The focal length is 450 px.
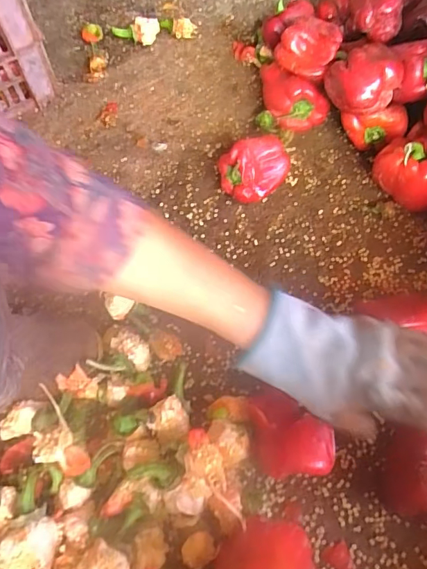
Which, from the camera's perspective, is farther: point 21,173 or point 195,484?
point 195,484

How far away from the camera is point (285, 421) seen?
387 mm

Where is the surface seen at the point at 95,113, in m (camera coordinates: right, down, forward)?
(-0.144, -0.211, 0.559)

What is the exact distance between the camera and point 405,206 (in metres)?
0.480

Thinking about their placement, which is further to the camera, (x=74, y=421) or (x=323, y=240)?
(x=323, y=240)

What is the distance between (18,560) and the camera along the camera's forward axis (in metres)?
0.374

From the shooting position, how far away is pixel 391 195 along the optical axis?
0.492m

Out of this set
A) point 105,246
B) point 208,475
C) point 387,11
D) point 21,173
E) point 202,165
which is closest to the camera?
point 21,173

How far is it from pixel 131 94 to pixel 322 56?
24.3 centimetres

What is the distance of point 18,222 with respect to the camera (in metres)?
0.240

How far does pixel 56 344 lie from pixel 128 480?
14.9 centimetres

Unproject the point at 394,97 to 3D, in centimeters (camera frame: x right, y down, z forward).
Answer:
(18.5, -19.2, 45.1)

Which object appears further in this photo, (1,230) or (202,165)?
(202,165)

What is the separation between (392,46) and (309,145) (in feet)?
0.453

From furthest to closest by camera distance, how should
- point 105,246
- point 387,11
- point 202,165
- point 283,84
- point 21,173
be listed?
point 202,165 > point 283,84 > point 387,11 > point 105,246 > point 21,173

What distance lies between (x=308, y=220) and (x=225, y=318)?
0.807 feet

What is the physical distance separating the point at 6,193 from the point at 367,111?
0.368m

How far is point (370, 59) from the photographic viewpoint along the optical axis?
41.3cm

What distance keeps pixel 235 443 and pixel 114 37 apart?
1.612 ft

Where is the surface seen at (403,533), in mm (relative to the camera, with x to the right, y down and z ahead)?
(166, 216, 395)

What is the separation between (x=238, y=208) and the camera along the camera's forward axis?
525 mm

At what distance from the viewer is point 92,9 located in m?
0.569

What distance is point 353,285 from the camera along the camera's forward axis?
0.484 metres
